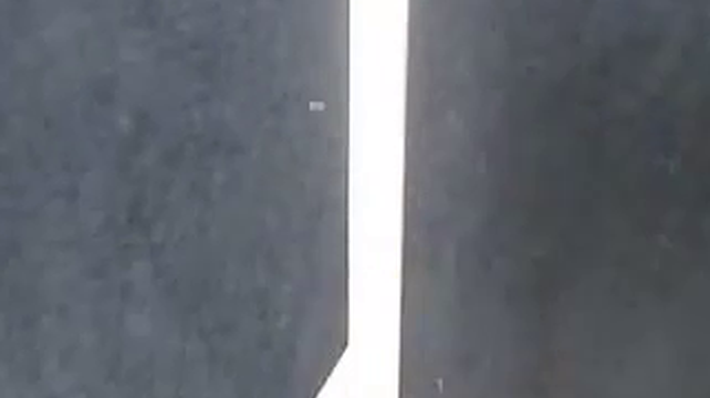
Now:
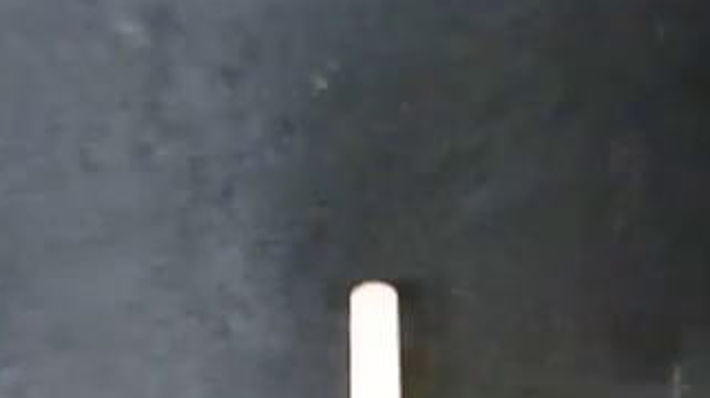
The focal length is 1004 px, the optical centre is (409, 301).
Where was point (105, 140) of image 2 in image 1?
[86, 186]
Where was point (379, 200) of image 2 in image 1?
[240, 259]
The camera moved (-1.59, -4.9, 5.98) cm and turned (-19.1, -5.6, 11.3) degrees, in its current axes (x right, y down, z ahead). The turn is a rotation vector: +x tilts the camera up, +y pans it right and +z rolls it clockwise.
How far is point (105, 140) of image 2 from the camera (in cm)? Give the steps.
In image 1: (86, 186)
Lens distortion: small
Corrected for the turn = (86, 186) rotated by (19.1, 5.6, -11.3) degrees = (117, -106)
Disparity in y = -106 − 140 = -246 px
Pixels from centre = -106 − 301 = -407 px
Depth = (focal length × move down − pixels from centre × move ahead) ÷ disparity = (1004 × (-4.9) − (-407) × 5.98) ÷ (-246) = (-4919.6 − (-2433.86)) ÷ (-246) = -2485.74 ÷ (-246) = 10.1 cm
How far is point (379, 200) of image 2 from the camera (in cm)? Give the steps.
In image 1: (240, 259)
Lens distortion: small
Corrected for the turn = (240, 259) rotated by (19.1, 5.6, -11.3) degrees = (292, -62)
Disparity in y = -62 − 200 = -262 px
Pixels from centre = -62 − 301 = -363 px
Depth = (focal length × move down − pixels from centre × move ahead) ÷ disparity = (1004 × (-4.9) − (-363) × 5.98) ÷ (-262) = (-4919.6 − (-2170.74)) ÷ (-262) = -2748.86 ÷ (-262) = 10.5 cm
